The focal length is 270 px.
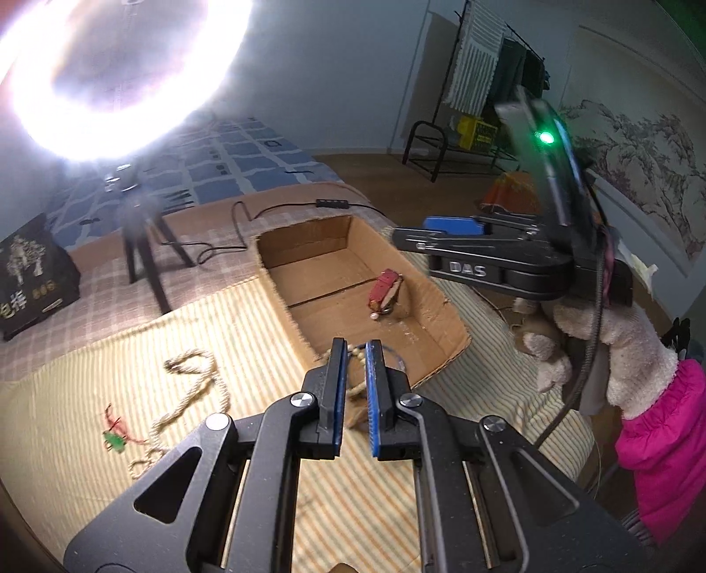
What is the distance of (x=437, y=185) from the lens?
1724 millimetres

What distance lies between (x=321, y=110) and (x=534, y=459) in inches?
74.74

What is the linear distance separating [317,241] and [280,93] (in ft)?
4.710

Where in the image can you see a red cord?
(115, 436)

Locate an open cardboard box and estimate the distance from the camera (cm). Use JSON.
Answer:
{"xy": [308, 243], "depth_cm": 40.1}

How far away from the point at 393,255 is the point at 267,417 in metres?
0.325

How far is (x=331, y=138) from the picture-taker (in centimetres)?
173.0

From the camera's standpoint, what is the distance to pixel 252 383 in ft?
0.852

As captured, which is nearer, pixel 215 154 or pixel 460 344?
pixel 460 344

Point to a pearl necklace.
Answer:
(193, 388)

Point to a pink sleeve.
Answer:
(662, 440)

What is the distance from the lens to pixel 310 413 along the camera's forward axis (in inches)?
2.83

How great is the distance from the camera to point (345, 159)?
1782 mm

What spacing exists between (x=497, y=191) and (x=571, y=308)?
64.21 inches

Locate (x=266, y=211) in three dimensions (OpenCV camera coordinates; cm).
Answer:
(-17.2, -13.3, 50.4)

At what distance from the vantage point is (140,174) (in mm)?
600

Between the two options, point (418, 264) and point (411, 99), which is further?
point (411, 99)

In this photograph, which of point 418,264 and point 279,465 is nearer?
point 279,465

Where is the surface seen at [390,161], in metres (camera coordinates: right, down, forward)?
(0.273, -0.877, 1.898)

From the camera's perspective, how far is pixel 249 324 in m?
0.314

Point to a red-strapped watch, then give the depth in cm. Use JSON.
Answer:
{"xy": [386, 289], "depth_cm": 32.4}

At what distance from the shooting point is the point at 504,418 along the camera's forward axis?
0.877 ft
